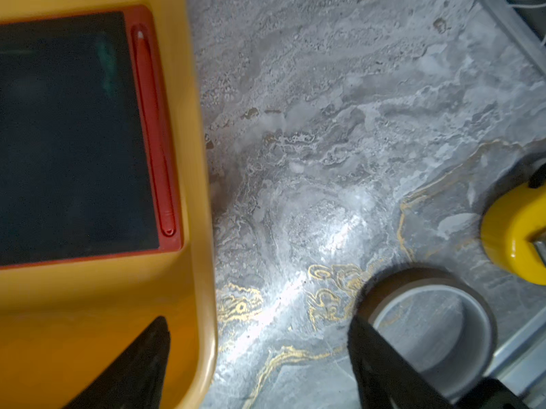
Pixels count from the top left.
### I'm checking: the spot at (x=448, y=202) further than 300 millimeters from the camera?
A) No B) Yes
A) No

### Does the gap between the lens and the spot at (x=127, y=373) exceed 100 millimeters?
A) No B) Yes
A) No

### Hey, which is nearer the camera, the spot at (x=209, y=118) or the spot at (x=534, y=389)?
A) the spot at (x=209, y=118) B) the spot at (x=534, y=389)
A) the spot at (x=209, y=118)

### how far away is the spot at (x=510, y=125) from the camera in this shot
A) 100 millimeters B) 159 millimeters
B) 159 millimeters

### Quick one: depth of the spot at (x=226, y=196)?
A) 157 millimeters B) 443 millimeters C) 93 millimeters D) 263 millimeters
A) 157 millimeters

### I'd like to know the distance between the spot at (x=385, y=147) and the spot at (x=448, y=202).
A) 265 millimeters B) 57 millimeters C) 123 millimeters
B) 57 millimeters

